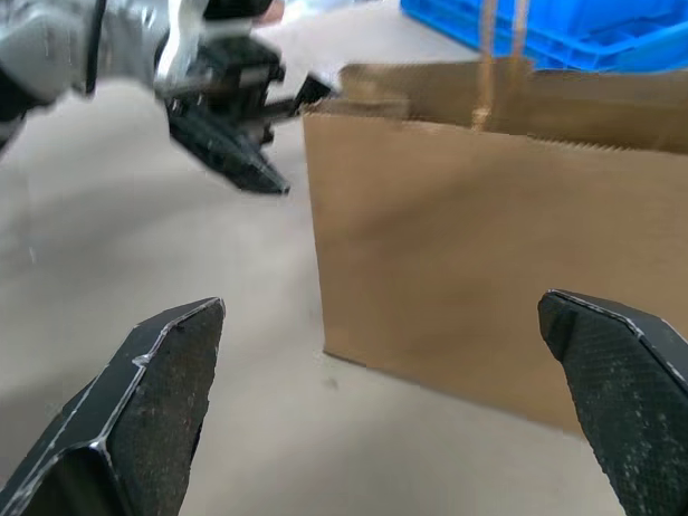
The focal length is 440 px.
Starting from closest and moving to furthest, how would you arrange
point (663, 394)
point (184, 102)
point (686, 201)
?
point (663, 394) < point (686, 201) < point (184, 102)

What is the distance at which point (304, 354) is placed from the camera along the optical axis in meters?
0.246

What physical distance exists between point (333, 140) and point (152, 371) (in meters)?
0.121

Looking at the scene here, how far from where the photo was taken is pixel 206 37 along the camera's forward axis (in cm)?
23.6

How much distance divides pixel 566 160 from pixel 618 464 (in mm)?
95

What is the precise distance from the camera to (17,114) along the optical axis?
0.276 metres

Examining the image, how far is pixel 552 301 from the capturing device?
9.6 cm

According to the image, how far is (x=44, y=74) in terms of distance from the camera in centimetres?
26.3

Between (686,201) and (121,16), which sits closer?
(686,201)

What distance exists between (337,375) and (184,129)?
0.152m

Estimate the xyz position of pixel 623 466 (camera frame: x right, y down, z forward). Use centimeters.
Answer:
(4.7, 3.5, 7.3)

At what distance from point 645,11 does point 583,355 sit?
60.6cm

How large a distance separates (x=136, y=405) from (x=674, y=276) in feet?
0.533

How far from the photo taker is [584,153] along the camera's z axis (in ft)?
0.446

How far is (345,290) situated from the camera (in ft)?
0.698

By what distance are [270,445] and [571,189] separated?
17.2 centimetres

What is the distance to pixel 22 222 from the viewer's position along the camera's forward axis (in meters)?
0.340

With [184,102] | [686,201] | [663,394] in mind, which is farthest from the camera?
[184,102]

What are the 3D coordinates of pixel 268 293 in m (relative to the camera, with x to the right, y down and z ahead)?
(-0.047, 0.022, 0.277)

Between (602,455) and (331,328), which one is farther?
(331,328)

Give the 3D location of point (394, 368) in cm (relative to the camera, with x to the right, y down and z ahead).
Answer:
(2.7, 5.9, 23.4)

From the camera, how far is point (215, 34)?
0.240 m
